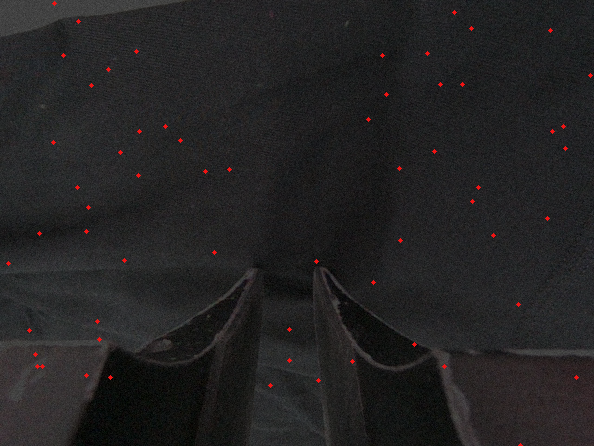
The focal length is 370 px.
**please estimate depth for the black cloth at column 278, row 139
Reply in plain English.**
About 12.7 centimetres.

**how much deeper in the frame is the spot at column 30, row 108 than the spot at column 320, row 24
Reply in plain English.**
It's 3.2 centimetres farther away.

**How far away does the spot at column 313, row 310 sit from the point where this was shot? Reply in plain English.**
Its depth is about 15.9 centimetres.

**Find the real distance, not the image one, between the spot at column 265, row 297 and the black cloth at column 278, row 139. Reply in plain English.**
Straight line: 7.1 centimetres.

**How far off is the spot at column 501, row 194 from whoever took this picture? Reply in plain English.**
Somewhere near 11.9 centimetres.

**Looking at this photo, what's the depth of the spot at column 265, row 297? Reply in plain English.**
Around 16.1 centimetres.

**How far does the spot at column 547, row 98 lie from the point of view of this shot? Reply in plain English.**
The depth is 10.3 centimetres.

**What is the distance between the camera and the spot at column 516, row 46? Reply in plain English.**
Estimated at 9.9 centimetres.

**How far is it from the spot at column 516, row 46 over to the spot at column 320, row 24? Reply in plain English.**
About 5.5 centimetres apart.

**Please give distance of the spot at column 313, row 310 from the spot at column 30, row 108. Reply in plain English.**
About 13.9 centimetres, straight-line.

